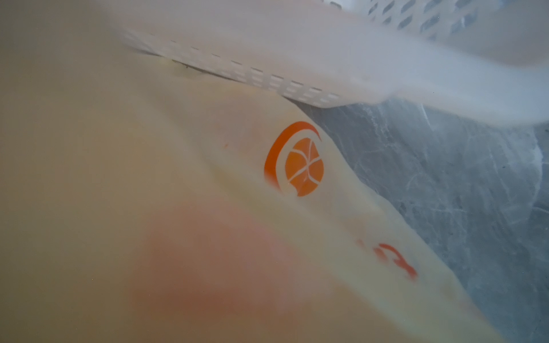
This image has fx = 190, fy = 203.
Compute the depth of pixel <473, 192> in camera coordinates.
~6.3 in

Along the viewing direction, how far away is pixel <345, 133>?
~6.0 in

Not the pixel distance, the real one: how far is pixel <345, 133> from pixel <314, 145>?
~1.6 in

